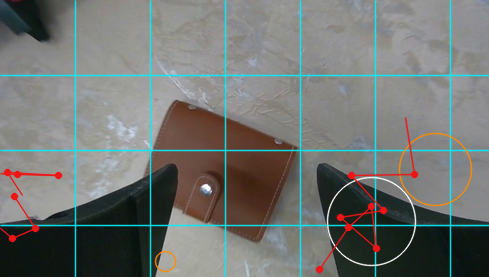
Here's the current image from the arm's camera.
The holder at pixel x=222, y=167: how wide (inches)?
approx. 4.0 inches
